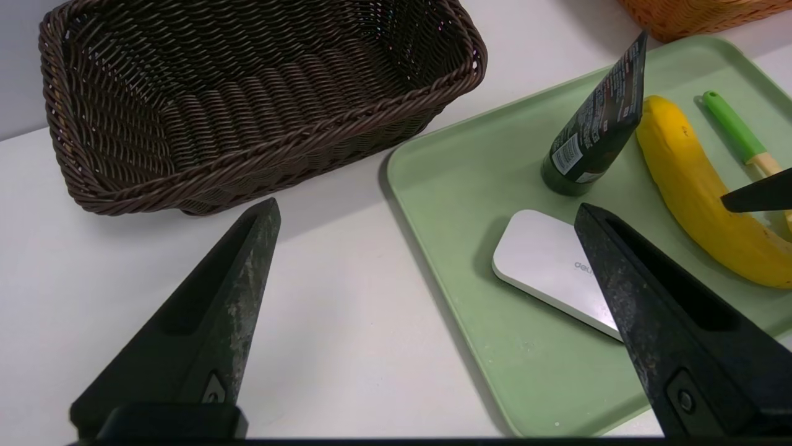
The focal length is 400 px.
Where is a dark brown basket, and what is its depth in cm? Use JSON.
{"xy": [248, 93], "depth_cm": 38.4}
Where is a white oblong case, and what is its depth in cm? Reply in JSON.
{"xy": [544, 266], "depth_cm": 29.2}
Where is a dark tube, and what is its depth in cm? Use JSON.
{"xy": [594, 131], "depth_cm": 27.1}
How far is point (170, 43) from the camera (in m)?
0.346
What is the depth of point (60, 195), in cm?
36.0
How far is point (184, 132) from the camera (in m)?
0.366
